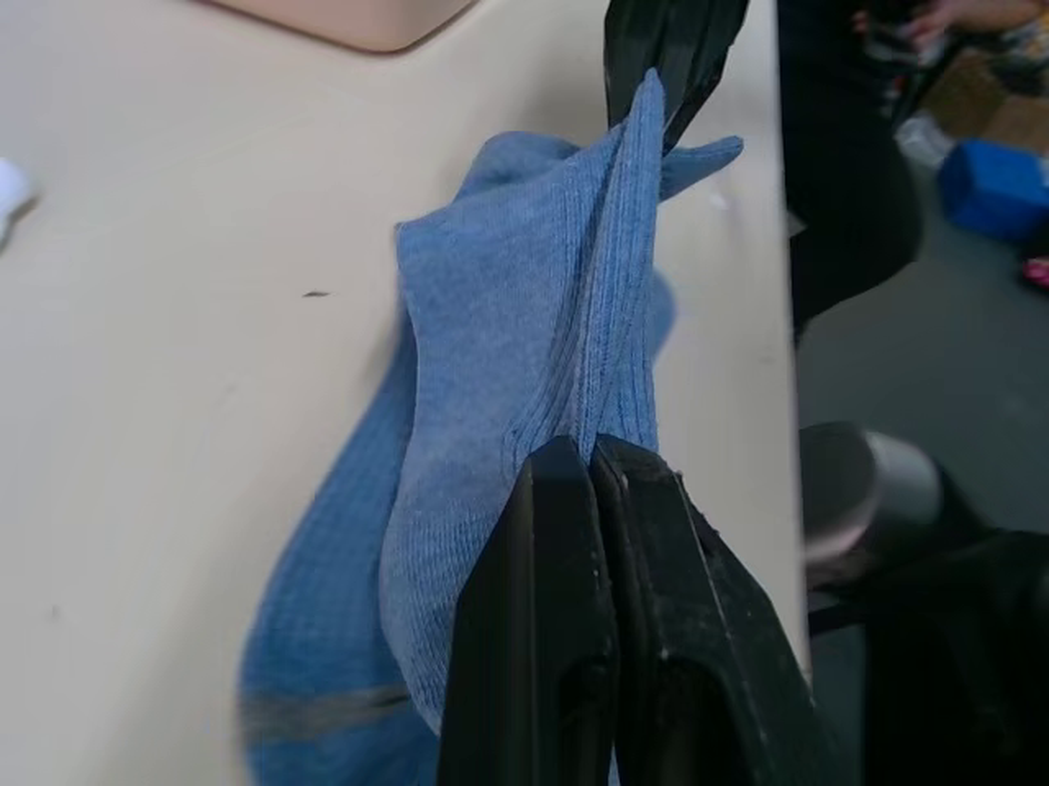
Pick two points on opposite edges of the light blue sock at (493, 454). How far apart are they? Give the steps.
Physical span ≈ 12.6 cm
Edges: (420, 711), (580, 151)
Span in pixels = √((580 - 420)² + (711 - 151)²) = 582 px
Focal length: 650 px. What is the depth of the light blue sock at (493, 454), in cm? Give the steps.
Depth = focal length × physical span / span in pixels = 650 × 12.6 / 582 = 14.1 cm
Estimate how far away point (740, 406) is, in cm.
21.2
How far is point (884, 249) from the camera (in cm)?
94.2
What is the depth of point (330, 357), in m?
0.195
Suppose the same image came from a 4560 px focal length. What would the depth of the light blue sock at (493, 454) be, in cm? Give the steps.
Depth = focal length × physical span / span in pixels = 4560 × 12.6 / 582 = 98.7 cm
